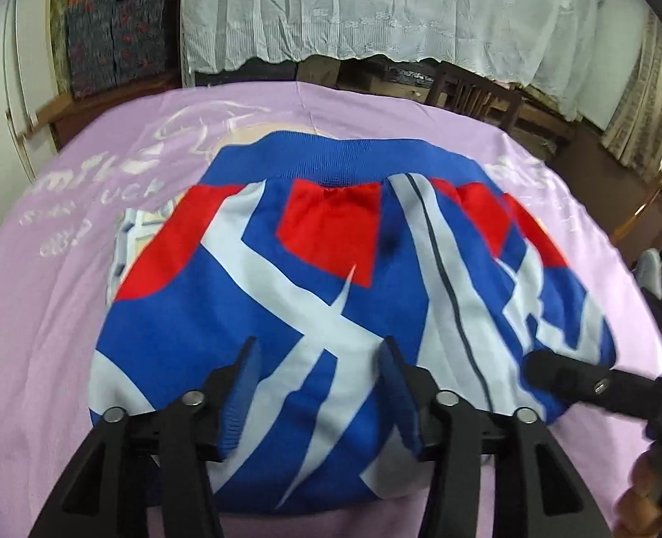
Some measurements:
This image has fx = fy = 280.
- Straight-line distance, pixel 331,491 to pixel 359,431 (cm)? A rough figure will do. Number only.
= 3
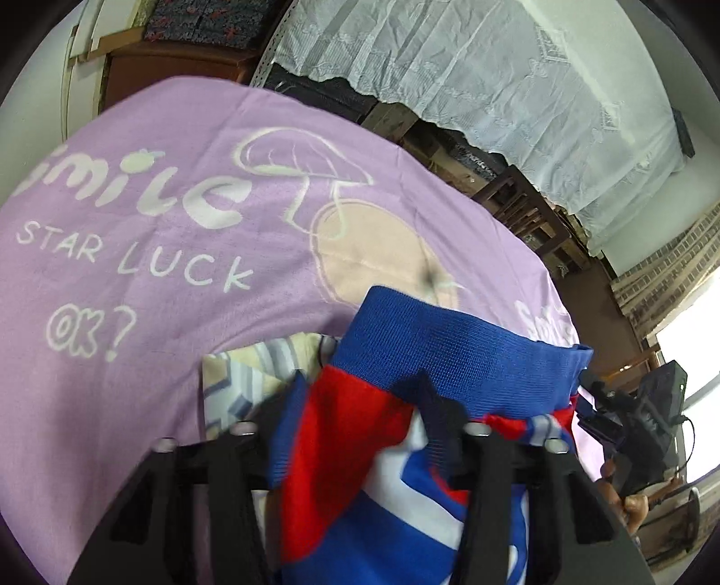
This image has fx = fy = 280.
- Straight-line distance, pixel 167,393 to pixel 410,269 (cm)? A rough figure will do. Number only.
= 22
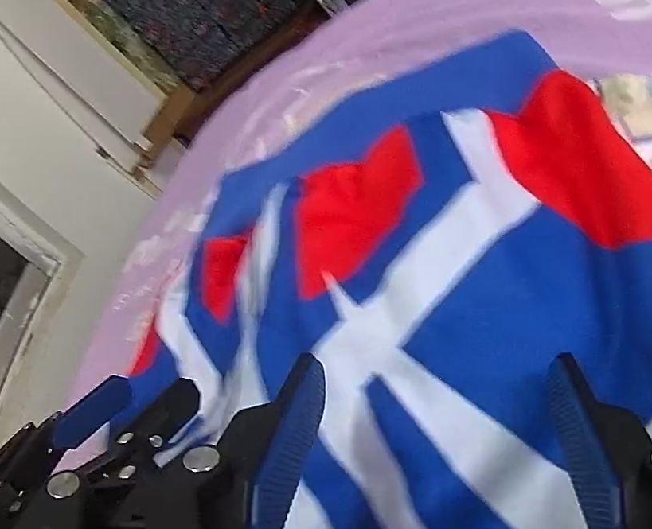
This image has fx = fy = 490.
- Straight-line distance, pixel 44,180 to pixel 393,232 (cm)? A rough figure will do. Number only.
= 134
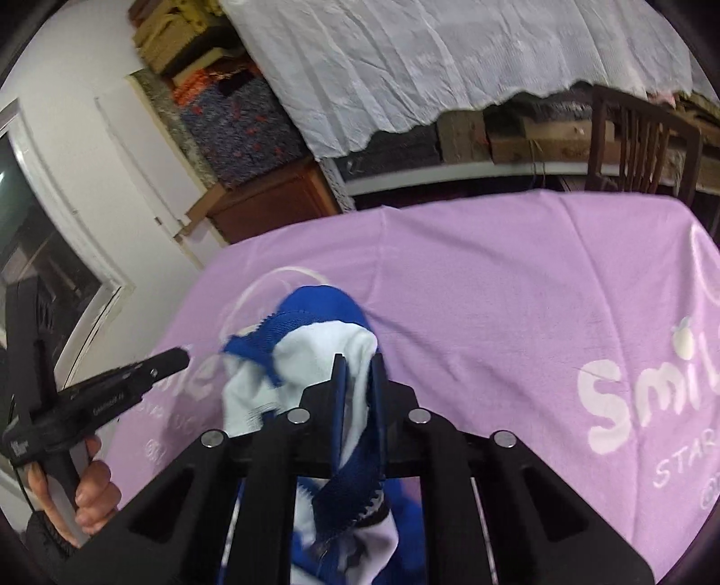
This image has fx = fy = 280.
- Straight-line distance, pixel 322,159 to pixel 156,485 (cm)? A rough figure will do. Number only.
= 105
